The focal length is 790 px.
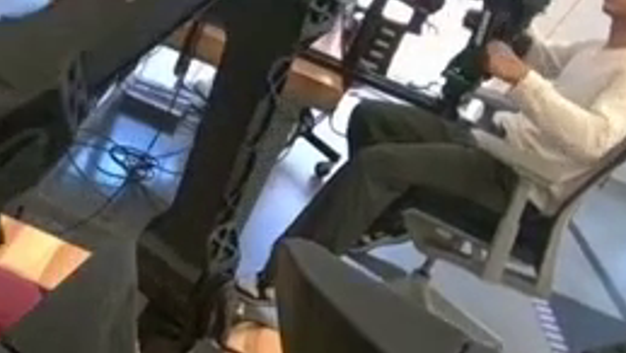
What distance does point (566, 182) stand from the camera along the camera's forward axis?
226.1 centimetres

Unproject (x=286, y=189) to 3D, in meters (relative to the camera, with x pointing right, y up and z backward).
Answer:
(-0.124, -0.053, -3.298)

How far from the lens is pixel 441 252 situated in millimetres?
2432

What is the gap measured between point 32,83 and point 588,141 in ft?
6.433

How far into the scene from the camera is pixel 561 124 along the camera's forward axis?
6.914ft

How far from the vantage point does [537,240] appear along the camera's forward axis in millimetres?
2371

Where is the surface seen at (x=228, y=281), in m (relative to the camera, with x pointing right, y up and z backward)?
(-0.072, -0.087, -0.656)

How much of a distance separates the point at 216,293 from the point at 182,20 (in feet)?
0.944

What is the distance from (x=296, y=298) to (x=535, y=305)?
3254 mm

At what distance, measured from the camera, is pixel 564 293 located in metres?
3.476

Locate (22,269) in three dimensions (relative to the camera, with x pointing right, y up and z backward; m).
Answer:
(-0.291, -0.095, -0.753)

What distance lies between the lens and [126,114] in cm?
291.4

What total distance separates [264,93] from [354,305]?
46.6 centimetres

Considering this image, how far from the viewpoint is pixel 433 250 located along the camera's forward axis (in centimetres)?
243.8

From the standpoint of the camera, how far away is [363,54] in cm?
217.6

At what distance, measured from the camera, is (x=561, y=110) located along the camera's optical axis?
2089 millimetres
